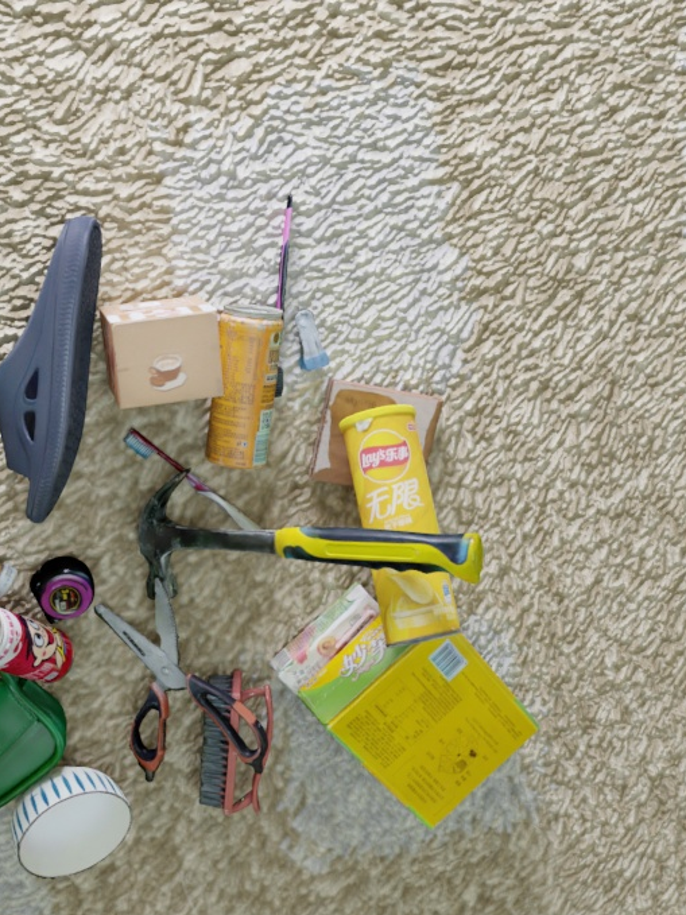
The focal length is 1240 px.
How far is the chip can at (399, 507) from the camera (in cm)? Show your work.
Edge pixels: (376, 406), (426, 638)
Physical size parallel to the image plane ≈ 21.6 cm
Apparent size = √((426 − 376)² + (638 − 406)²) = 237 px
Depth = focal length × physical size / apparent size = 1240 × 21.6 / 237 = 113.0 cm
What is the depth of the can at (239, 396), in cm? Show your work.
Edge pixels: (252, 305), (237, 468)
Physical size parallel to the image plane ≈ 15.0 cm
Apparent size = √((252 − 237)² + (468 − 305)²) = 164 px
Depth = focal length × physical size / apparent size = 1240 × 15.0 / 164 = 113.4 cm
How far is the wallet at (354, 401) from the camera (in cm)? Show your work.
Edge pixels: (319, 429), (432, 447)
Physical size parallel to the image plane ≈ 11.0 cm
Apparent size = √((432 − 319)² + (447 − 429)²) = 114 px
Depth = focal length × physical size / apparent size = 1240 × 11.0 / 114 = 119.6 cm
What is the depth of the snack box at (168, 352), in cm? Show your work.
Edge pixels: (106, 358), (219, 344)
Physical size parallel to the image plane ≈ 10.1 cm
Apparent size = √((219 − 106)² + (358 − 344)²) = 114 px
Depth = focal length × physical size / apparent size = 1240 × 10.1 / 114 = 109.9 cm
